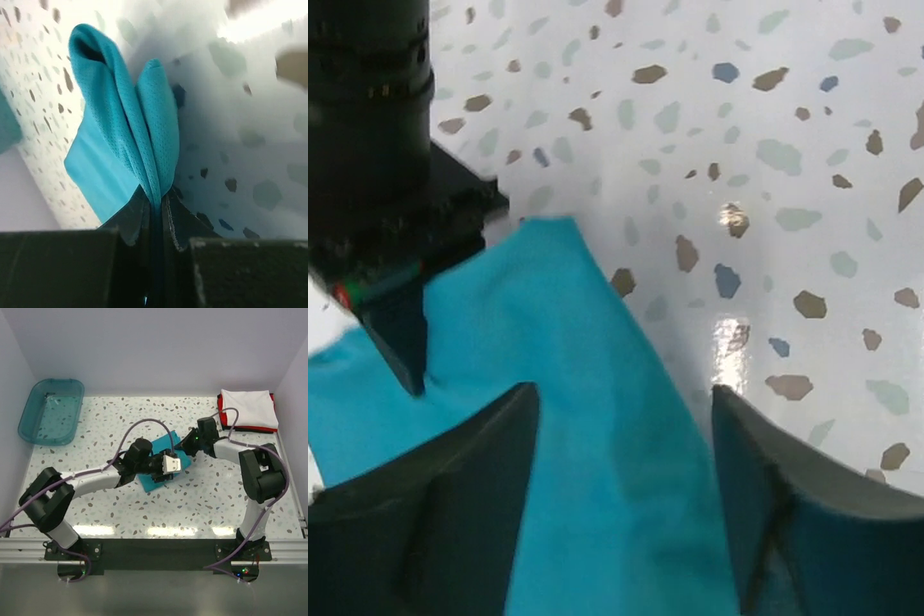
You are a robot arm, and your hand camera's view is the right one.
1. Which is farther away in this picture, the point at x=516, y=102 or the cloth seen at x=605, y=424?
point at x=516, y=102
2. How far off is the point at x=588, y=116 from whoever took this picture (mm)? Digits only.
302
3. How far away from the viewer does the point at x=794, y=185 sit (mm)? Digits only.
246
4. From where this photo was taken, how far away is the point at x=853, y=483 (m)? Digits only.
0.08
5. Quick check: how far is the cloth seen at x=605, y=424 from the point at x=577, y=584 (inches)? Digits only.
3
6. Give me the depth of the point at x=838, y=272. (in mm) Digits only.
229
